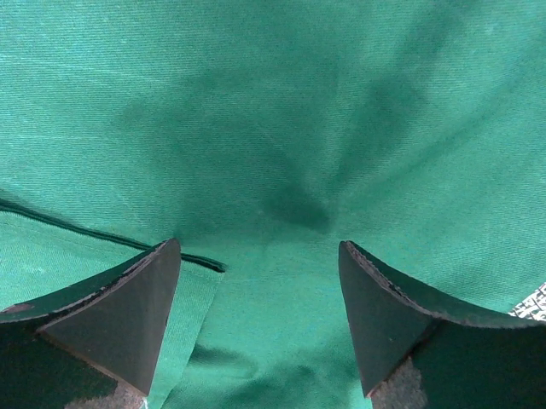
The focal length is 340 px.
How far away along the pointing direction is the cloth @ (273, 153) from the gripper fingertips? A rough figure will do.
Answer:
0.02 meters
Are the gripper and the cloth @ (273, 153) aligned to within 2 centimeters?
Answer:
no
